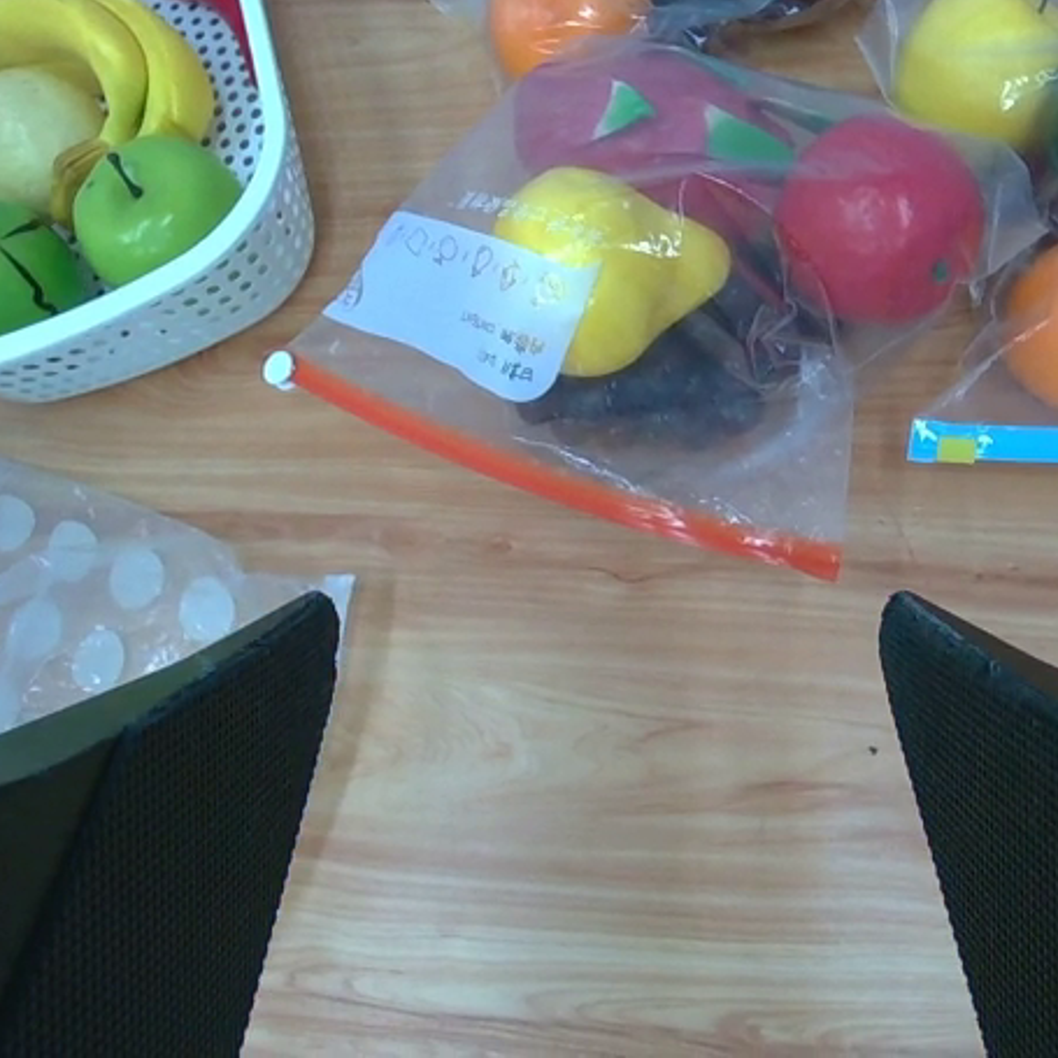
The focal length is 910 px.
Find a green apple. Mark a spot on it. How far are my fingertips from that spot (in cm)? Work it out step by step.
Where the fingertips would meet: at (608, 619), depth ≈ 14.9 cm
Green apple: at (152, 198), depth ≈ 40.4 cm
Ahead = object depth - fingertip depth = 40.4 - 14.9 = 25.5 cm
Right of the fingertips ≈ -20.9 cm
Down from the fingertips ≈ -15.5 cm
Distance = √(ahead² + right² + down²) = √(25.5² + (-20.9)² + (-15.5)²) = 36.4 cm
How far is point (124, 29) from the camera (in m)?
0.449
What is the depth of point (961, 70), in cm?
35.8
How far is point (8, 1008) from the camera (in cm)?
7.2
